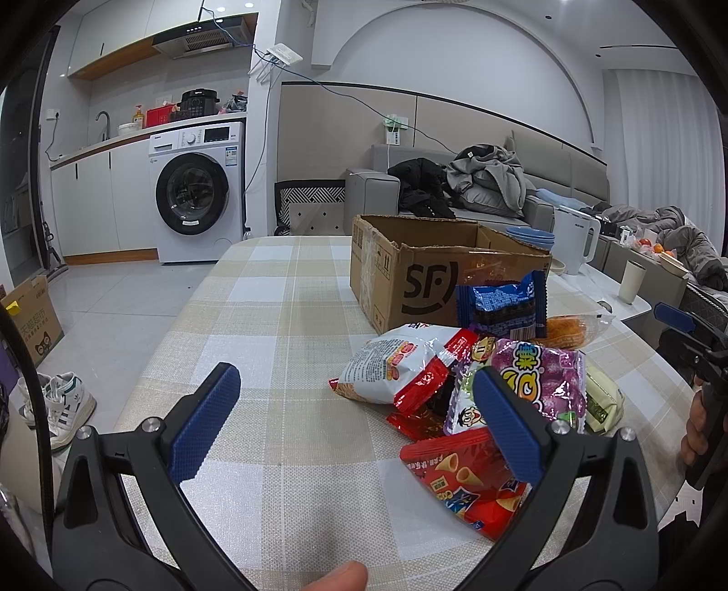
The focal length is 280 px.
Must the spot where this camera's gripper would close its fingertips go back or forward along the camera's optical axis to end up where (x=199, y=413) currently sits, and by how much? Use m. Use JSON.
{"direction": "back", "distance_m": 0.057}

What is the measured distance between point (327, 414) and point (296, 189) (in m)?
2.367

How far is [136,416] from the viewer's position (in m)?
0.177

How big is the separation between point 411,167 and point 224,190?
1.266 m

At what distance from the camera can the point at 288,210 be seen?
2.413 metres

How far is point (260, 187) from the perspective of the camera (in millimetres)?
1702

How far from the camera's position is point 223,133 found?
1.463 meters

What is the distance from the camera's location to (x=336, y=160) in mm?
2391

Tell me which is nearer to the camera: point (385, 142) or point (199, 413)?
point (199, 413)

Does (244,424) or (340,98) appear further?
(340,98)

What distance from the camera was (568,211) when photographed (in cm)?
93.8

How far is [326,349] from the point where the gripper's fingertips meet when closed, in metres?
0.194

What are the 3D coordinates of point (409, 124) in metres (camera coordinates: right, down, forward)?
(0.513, -1.544, 2.334)

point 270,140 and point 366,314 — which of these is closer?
point 366,314

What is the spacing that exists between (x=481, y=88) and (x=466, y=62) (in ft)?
1.148

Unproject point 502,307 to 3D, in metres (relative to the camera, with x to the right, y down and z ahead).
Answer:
(0.125, 0.019, 0.216)

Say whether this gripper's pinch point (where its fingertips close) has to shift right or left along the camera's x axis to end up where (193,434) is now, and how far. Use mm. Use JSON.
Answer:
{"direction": "left", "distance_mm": 50}

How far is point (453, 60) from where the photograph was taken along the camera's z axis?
6.992 feet

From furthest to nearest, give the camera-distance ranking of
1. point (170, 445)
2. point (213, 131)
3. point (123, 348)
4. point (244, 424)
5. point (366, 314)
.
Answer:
1. point (213, 131)
2. point (123, 348)
3. point (366, 314)
4. point (244, 424)
5. point (170, 445)

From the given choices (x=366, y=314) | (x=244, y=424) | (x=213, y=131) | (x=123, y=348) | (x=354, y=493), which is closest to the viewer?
(x=354, y=493)

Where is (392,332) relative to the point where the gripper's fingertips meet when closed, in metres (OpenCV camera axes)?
(0.031, 0.005, 0.103)

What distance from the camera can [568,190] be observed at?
8.972 ft

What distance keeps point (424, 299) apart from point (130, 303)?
5.858ft

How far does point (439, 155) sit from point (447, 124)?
0.427 metres

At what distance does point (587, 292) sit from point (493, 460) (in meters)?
1.106

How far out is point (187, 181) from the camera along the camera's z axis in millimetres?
1599

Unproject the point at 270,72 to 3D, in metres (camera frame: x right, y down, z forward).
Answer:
(-0.553, -1.380, 1.364)
